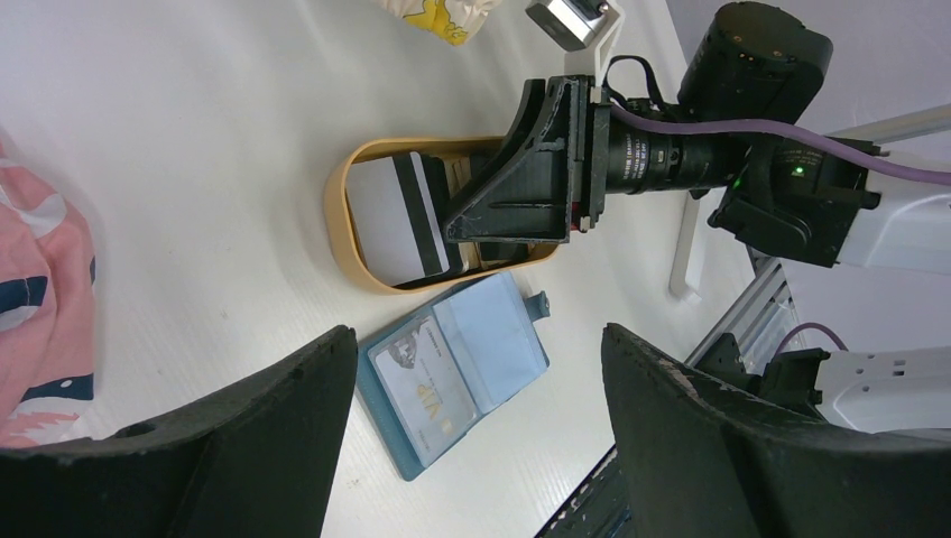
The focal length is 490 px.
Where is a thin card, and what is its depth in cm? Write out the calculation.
Location: (424, 386)
Edges: (401, 336), (451, 443)
Span in pixels = √((451 - 401)² + (443 - 336)²) = 118 px
Real span ≈ 8.9 cm
Distance from the camera = focal length · real span / span in pixels = 490 · 8.9 / 118 = 37.0 cm
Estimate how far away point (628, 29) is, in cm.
56.1
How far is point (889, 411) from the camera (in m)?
0.39
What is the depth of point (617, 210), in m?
0.52
